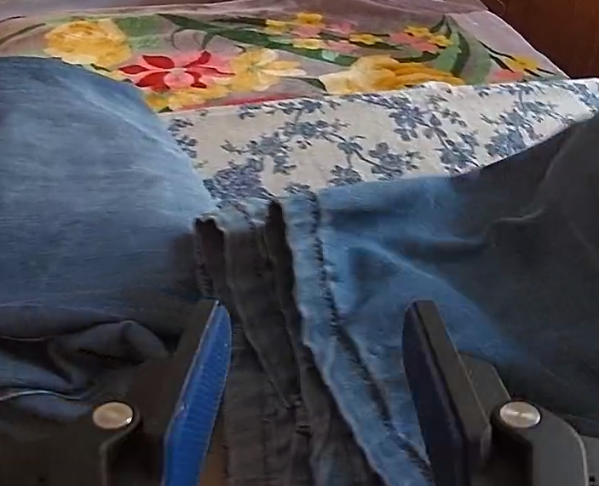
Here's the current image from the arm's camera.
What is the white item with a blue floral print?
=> A piece of patterned fabric
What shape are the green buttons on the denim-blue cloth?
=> No green buttons can be seen on the denim-blue cloth.
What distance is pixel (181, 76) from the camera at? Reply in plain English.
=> The distance from the camera to pixel (181, 76) comes out to 101.7 cm.
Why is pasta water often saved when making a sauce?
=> Its starch helps thicken the sauce and makes it cling to the pasta.
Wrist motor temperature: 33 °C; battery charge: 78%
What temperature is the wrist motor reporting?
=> The wrist motor is reporting 33 °C.
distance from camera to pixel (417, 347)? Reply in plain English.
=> The distance between the lens and pixel (417, 347) is 10.4 cm.
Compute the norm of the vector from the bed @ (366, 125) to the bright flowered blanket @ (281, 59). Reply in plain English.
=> Going straight from the bed @ (366, 125) to the bright flowered blanket @ (281, 59) covers 74.6 cm.
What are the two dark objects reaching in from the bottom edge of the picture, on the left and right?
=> The gripper's jaws
